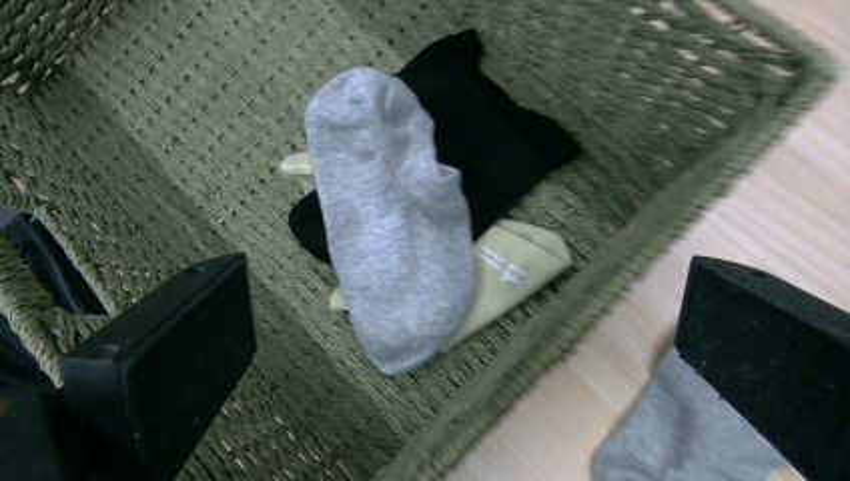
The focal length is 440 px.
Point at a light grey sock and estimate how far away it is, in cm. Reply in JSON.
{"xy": [391, 195], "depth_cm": 21.3}
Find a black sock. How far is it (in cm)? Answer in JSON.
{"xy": [506, 145], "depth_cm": 24.5}
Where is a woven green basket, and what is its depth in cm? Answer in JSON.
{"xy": [149, 135], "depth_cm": 30.5}
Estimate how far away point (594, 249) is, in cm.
24.3
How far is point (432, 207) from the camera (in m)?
0.212
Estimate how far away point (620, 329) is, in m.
0.242
